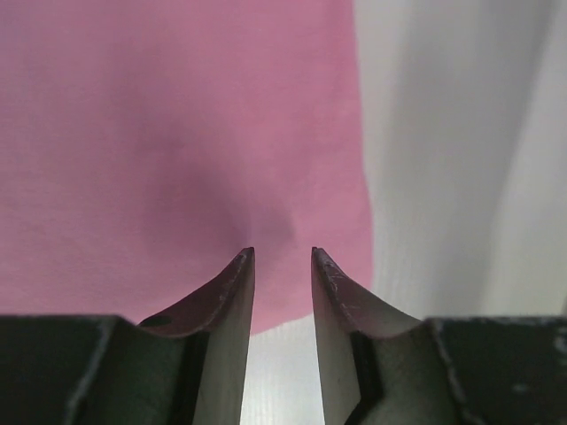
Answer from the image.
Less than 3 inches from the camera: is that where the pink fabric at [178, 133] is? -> No.
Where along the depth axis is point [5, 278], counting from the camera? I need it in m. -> The camera is 0.152 meters from point [5, 278].
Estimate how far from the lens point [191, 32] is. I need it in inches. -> Approximately 5.9 inches.
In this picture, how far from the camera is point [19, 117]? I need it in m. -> Roughly 0.138 meters.
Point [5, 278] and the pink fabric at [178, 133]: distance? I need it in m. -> Close to 0.101 meters.
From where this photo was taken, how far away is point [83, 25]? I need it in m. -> About 0.137 meters from the camera.
